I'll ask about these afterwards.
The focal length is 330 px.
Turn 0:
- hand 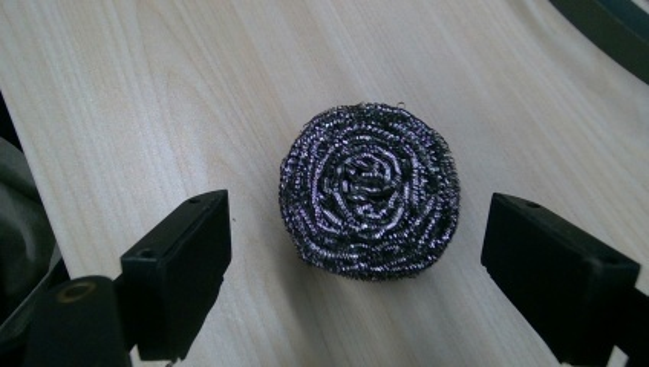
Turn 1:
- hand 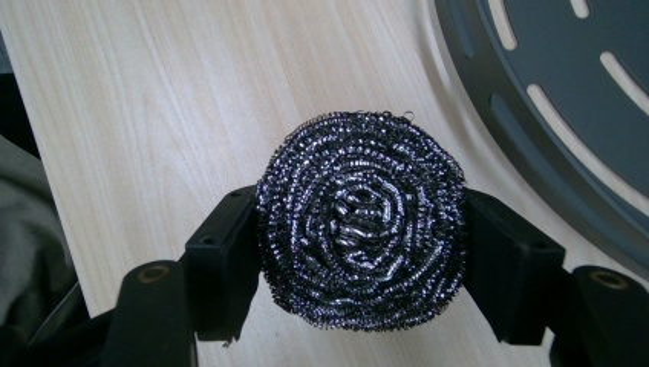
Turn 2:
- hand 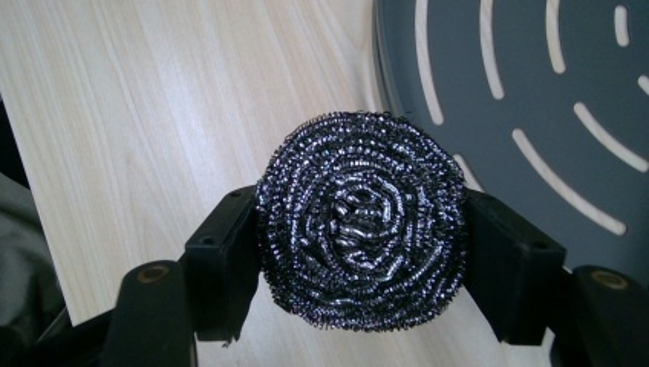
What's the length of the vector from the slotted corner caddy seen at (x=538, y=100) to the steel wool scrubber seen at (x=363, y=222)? 18.9 centimeters.
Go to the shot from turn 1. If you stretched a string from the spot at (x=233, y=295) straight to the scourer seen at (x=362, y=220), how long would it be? 3.3 centimeters.
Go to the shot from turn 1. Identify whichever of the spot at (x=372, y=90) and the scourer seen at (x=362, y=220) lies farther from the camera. The spot at (x=372, y=90).
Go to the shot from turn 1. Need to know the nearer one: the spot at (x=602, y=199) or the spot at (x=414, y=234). The spot at (x=414, y=234).
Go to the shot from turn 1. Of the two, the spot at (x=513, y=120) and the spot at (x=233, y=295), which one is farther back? The spot at (x=513, y=120).
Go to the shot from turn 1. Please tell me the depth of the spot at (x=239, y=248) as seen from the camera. 7.4 centimeters.
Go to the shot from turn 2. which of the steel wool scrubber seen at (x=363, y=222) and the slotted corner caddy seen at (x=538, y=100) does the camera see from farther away The slotted corner caddy.
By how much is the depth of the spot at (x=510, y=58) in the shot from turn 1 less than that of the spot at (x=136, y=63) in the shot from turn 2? 4.5 centimeters.
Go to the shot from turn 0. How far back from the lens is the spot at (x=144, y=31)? 14.8 centimeters.
